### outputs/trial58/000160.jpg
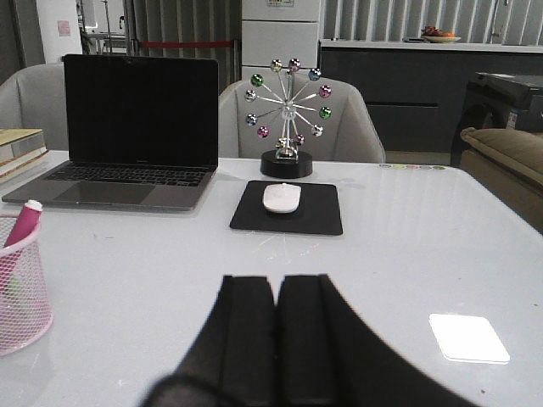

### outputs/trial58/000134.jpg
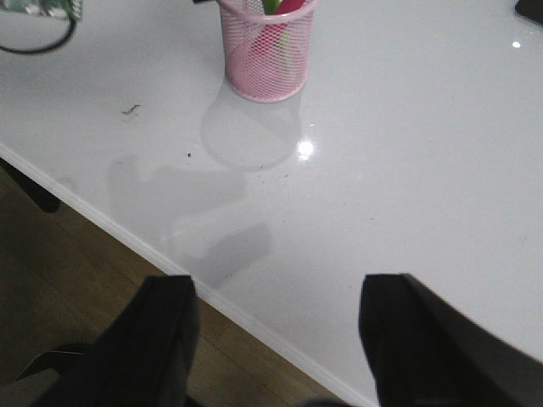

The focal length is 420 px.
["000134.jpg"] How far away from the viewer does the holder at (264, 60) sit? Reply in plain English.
Close to 35.1 cm.
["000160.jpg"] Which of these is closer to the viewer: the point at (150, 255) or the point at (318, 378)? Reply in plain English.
The point at (318, 378) sits closer.
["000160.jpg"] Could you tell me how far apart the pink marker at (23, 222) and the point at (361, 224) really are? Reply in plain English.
It's about 43.1 cm.
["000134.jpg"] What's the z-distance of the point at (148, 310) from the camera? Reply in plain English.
It's roughly 9.3 cm from the lens.
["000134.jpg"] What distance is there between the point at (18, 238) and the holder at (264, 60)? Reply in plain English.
The distance is about 107.6 cm.
